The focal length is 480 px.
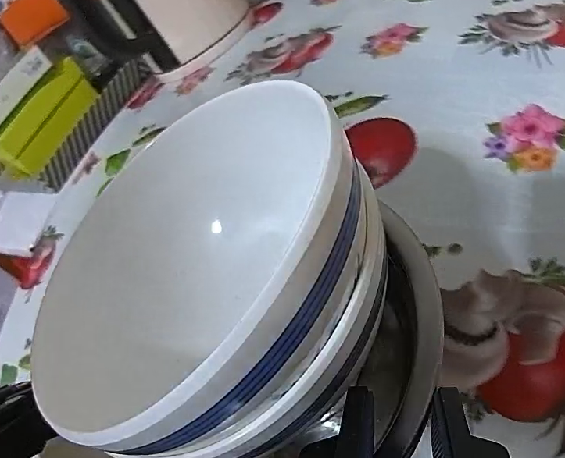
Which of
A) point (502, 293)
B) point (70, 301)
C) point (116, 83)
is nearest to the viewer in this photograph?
point (70, 301)

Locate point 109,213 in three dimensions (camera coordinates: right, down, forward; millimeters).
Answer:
(-63, -7, 167)

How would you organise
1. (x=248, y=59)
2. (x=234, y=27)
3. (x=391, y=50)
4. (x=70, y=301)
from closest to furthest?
(x=70, y=301) < (x=391, y=50) < (x=248, y=59) < (x=234, y=27)

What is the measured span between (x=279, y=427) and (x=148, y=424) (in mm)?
30

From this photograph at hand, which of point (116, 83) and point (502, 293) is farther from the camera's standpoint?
point (116, 83)

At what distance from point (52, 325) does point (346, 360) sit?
9.7 cm

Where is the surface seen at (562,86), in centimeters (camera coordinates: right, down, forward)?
(16.7, -9.4, 25.3)

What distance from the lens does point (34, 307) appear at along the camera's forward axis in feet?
1.437

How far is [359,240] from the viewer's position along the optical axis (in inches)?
4.08

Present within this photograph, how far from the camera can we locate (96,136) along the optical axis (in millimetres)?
602

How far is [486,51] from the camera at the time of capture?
0.307 meters

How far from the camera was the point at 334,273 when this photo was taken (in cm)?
9.5

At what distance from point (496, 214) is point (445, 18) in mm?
218

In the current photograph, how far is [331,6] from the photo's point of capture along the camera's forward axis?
1.571 ft

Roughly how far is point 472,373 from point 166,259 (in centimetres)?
13.3

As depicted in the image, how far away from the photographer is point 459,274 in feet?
0.712

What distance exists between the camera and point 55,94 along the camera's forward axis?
577 mm

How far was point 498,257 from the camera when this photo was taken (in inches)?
8.31

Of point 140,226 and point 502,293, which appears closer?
point 140,226

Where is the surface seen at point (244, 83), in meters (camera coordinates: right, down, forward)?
(-0.040, -0.140, 0.453)

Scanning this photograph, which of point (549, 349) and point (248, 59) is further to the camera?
point (248, 59)

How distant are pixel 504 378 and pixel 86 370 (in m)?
0.160

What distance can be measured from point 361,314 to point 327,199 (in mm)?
29
